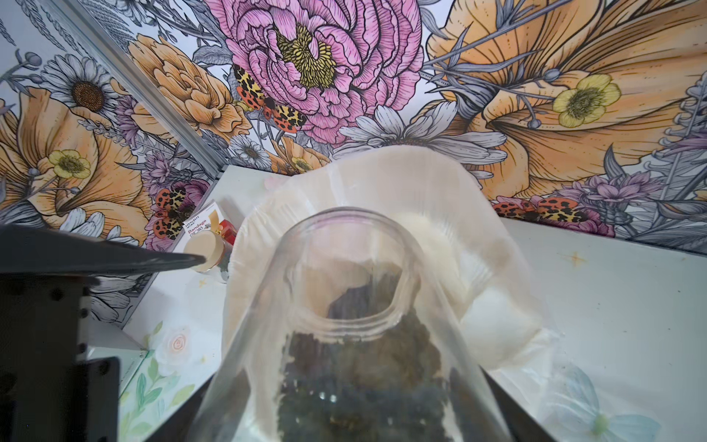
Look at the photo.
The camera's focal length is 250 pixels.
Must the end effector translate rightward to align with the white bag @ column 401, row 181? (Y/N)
Y.

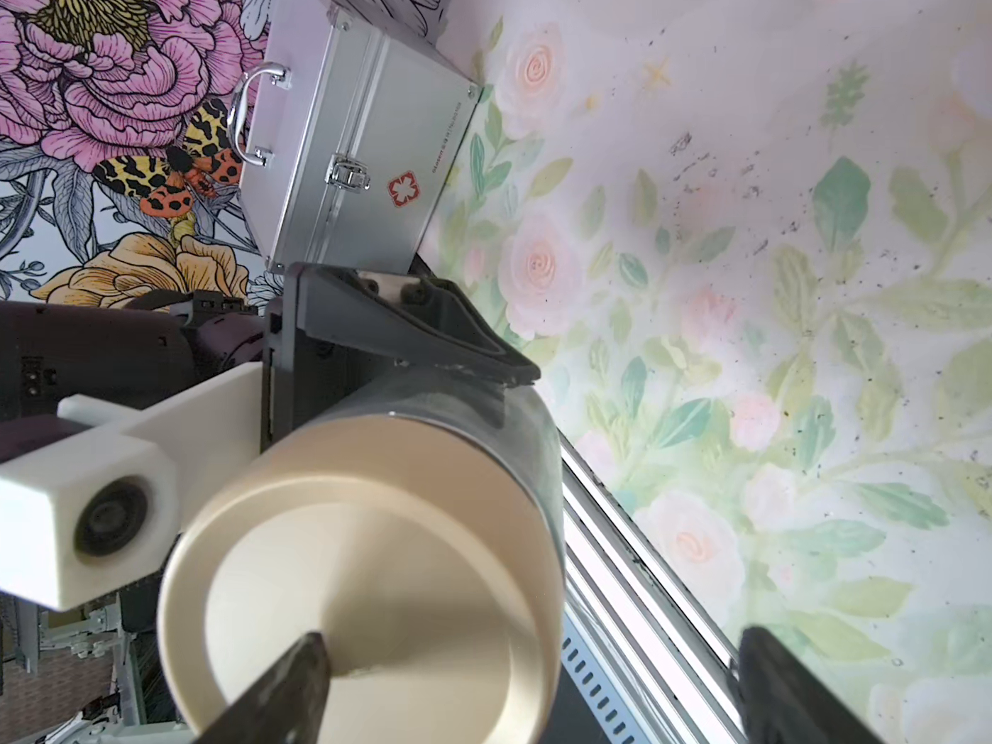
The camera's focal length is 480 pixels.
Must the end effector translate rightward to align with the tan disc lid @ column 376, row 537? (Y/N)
N.

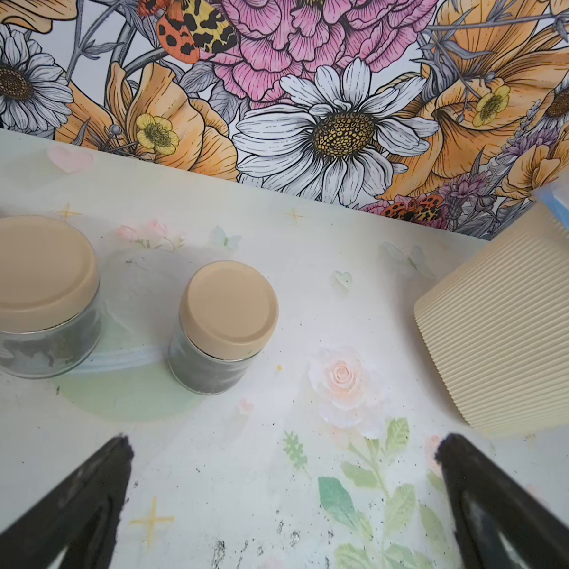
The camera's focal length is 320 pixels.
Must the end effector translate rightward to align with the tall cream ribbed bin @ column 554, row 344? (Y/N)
Y.

